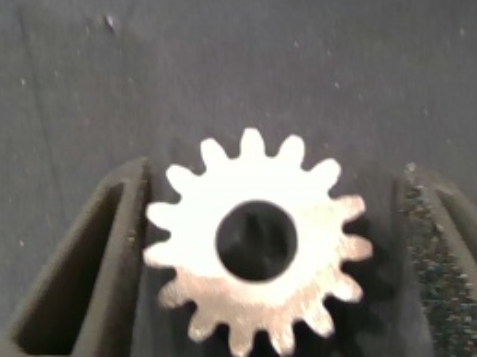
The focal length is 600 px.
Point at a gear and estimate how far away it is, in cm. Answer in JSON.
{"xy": [255, 188], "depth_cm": 11.1}
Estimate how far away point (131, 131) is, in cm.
13.7
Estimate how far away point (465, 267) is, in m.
0.09
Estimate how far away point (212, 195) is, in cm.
11.1
